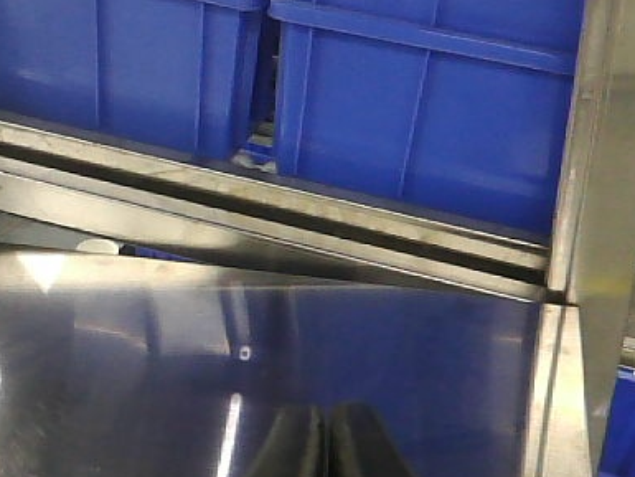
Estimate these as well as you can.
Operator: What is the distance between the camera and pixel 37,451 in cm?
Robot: approx. 50.5 centimetres
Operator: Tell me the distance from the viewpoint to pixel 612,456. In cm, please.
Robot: approx. 130.7 centimetres
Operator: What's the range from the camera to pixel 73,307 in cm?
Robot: approx. 65.1 centimetres
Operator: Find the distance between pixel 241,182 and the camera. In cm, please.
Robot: approx. 72.7 centimetres
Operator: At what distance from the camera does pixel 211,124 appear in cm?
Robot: approx. 76.5 centimetres
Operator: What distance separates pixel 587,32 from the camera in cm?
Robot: approx. 54.4 centimetres
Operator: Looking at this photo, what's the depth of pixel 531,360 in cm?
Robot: approx. 57.7 centimetres
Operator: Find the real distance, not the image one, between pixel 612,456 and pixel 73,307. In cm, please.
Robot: approx. 98.4 centimetres
